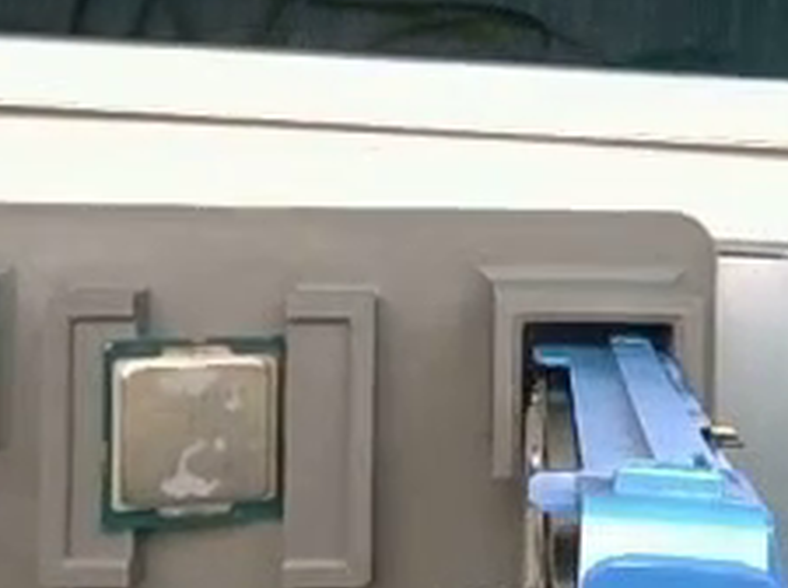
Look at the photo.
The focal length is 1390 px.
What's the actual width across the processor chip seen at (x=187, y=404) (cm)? 3.3
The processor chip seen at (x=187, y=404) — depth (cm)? 27.9
